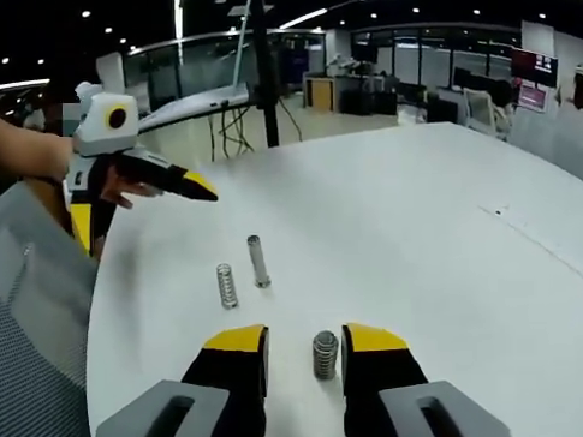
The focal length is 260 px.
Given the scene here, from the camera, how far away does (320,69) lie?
17.467ft

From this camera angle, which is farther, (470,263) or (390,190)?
(390,190)

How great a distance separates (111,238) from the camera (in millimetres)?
345

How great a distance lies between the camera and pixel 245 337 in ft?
0.30

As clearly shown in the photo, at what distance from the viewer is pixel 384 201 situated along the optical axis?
14.84 inches

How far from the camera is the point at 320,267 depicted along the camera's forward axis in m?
0.27

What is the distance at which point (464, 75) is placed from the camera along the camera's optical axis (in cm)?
340.8

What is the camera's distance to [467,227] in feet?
0.99

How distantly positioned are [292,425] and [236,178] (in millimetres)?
440

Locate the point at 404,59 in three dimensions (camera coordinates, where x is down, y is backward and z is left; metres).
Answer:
(-3.721, -4.677, -2.616)

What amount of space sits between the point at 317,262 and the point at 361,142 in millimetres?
474

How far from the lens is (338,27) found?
5.08m

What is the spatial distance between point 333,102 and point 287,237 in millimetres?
5231

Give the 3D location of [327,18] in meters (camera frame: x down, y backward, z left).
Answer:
(-4.932, -4.815, -0.860)

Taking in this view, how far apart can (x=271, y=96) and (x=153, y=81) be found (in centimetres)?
558.5

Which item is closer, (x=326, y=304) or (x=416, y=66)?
(x=326, y=304)

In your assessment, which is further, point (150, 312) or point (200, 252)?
point (200, 252)

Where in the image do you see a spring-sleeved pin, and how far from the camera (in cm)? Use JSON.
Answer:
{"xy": [322, 355], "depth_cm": 14.3}
